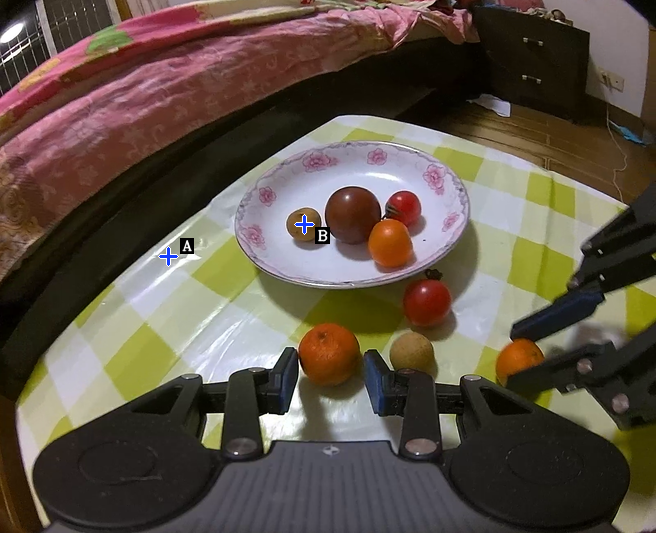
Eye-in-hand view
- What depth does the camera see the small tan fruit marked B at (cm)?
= 22.1
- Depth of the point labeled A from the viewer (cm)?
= 25.0
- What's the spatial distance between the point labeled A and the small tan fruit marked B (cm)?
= 13.2
